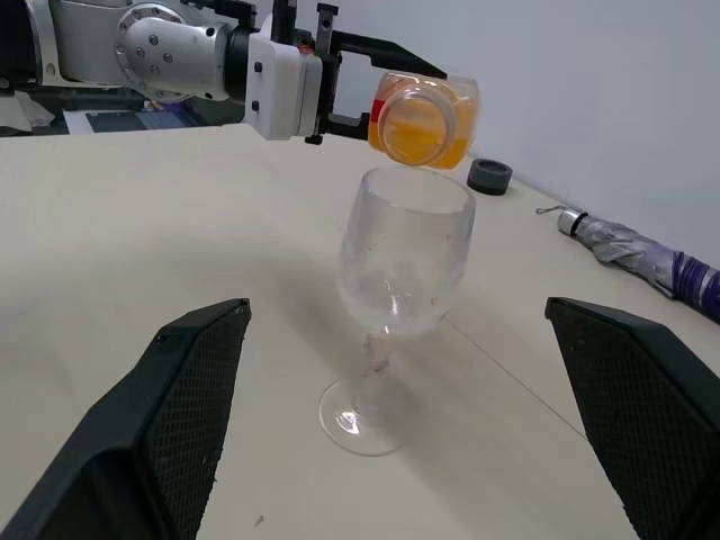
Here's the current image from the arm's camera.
[request] Looking at the cap at (488,177), would the bottle at (423,117) have to come closer to the camera or go farther from it to end up there?
[reply] Farther
[request] Please say whether the bottle at (423,117) is too wide for gripper fingers that open to 24 mm.
[reply] Yep
[request] Is the cap at (488,177) narrow enough for gripper fingers that max out at 93 mm?
[reply] Yep
[request] Which horizontal direction must the cap at (488,177) itself travel to be centred in the picture?
[reply] Left
